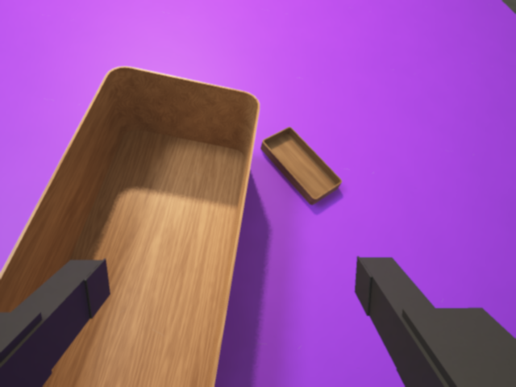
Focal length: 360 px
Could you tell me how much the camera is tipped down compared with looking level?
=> 57°
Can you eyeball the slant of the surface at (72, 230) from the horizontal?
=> 90°
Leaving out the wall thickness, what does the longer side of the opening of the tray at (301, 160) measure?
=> 9.7 cm
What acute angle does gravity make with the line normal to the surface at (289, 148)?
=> 0°
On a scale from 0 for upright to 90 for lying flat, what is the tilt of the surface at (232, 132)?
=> 0°
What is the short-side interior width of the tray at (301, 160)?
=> 4.5 cm
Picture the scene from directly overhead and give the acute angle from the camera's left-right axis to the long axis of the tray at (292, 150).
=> 52°
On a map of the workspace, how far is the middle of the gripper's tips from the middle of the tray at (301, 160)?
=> 23.8 cm
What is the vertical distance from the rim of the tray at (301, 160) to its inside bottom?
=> 1.2 cm
